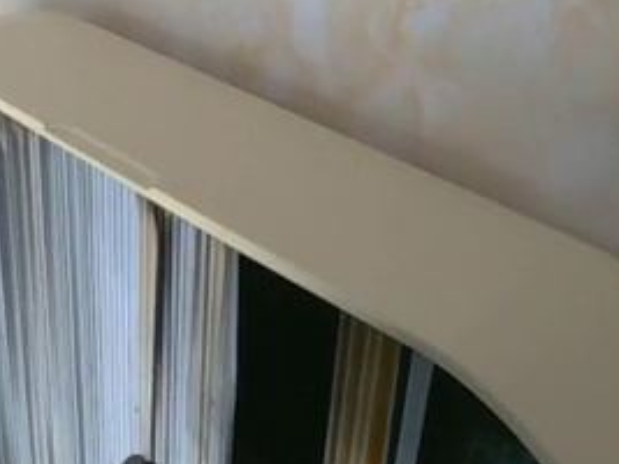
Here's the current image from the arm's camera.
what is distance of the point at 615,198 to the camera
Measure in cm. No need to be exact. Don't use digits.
fourteen centimetres
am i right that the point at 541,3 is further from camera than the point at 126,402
no
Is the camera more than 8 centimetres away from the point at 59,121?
yes
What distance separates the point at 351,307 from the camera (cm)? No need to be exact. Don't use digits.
eleven centimetres
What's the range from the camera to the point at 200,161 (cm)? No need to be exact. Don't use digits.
fourteen centimetres
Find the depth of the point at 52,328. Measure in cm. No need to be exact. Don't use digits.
eighteen centimetres
